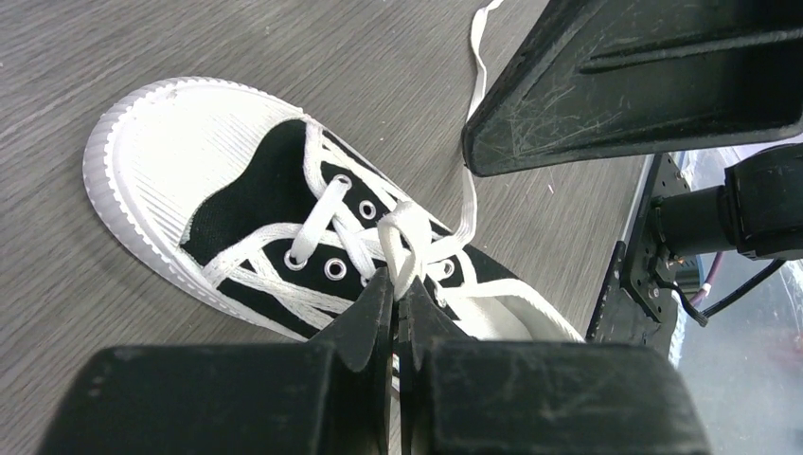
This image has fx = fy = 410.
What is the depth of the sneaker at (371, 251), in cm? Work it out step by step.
True size ≈ 21.5 cm
Opposite edges: (88, 142), (576, 331)
Size in the image = √((576 − 88)² + (331 − 142)²) = 523 px
Depth = focal length × true size / size in the image = 410 × 21.5 / 523 = 16.9 cm
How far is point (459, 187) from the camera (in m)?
0.28
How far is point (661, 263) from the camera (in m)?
0.40
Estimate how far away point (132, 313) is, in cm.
16.3
